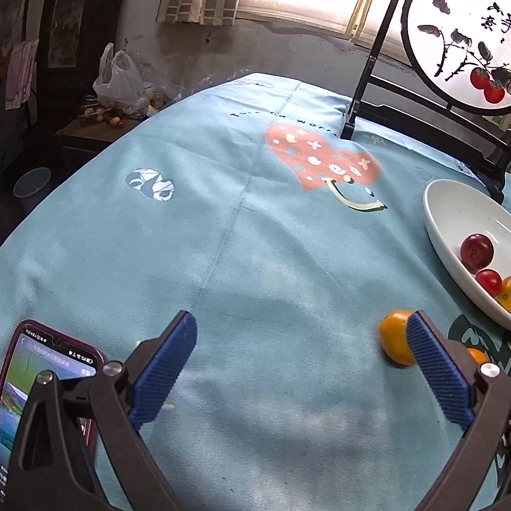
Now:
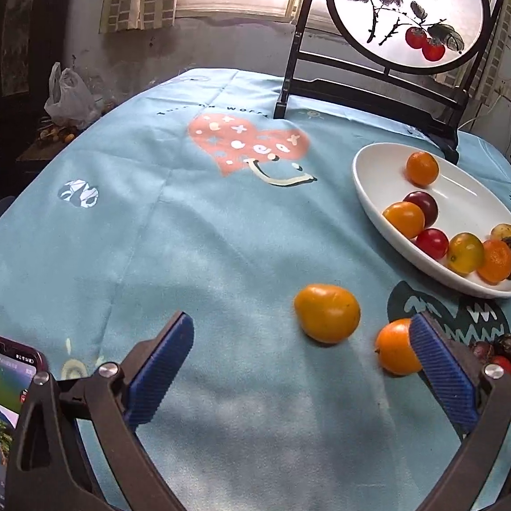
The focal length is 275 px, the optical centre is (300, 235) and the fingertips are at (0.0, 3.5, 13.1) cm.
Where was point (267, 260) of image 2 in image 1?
[353, 282]
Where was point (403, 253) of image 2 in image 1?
[467, 289]
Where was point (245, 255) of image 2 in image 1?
[333, 275]
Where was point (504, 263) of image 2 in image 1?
out of view
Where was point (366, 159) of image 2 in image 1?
[434, 194]
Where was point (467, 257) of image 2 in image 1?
out of view
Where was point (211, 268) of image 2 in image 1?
[301, 285]
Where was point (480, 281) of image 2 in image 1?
out of view
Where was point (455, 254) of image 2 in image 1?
[506, 294]
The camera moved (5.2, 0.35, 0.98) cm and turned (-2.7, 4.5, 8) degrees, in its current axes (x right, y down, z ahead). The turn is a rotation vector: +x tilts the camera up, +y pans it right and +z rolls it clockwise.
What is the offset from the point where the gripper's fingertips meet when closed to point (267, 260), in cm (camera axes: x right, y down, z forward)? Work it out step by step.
In image 1: (353, 282)
Lens distortion: small
Without the rotation = (353, 282) rotated by (2.7, -4.5, -8) degrees = (336, 262)
Disparity in x = 336 − 267 = 69 px
Pixels from centre = 336 − 300 = 36 px
Depth = (focal length × move right − pixels from centre × move ahead) / disparity = (275 × 5.2 − 36 × 0.98) / 69 = (1430 − 35.28) / 69 = 1394.72 / 69 = 20.2 cm
Right of the camera = (x − centre x) × depth / focal length = (267 − 300) × 20.2 / 275 = -2.4 cm
Down from the camera = (y − centre y) × depth / focal length = (260 − 235) × 20.2 / 275 = 1.8 cm
From the fingertips = (right, down, depth) − fingertips = (-2.4, 1.8, 20.2) − (0.0, 3.5, 13.1) = (-2.4, -1.7, 7.1) cm
Would closing now pinch that exact spot? no
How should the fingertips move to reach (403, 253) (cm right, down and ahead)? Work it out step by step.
In image 1: (467, 289)
Lens distortion: too large to triangulate
Estimated depth ≈ 21.4 cm
Right of the camera ≈ 8.5 cm
Down from the camera ≈ 1.4 cm
From the fingertips = (right, down, depth) − fingertips = (8.5, 1.4, 21.4) − (0.0, 3.5, 13.1) = (8.5, -2.1, 8.3) cm
Would closing now pinch that exact spot? no
